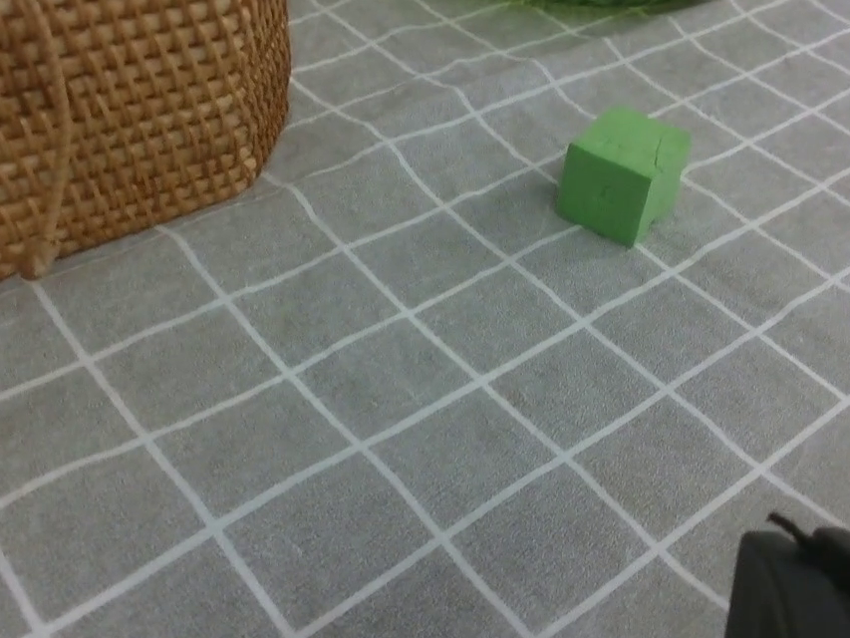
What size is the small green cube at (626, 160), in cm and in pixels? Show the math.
Actual size ≈ 4.8 cm
Endpoints: (598, 234), (644, 116)
Size in pixels = √((644 - 598)² + (234 - 116)²) = 127 px
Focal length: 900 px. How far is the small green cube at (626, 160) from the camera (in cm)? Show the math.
Distance from the camera = focal length × actual size / size in pixels = 900 × 4.8 / 127 = 34.0 cm
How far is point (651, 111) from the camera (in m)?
0.439
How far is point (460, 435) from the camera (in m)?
0.281
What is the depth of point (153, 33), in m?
0.280
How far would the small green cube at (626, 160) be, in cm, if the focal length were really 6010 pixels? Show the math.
Distance from the camera = focal length × actual size / size in pixels = 6010 × 4.8 / 127 = 227.1 cm
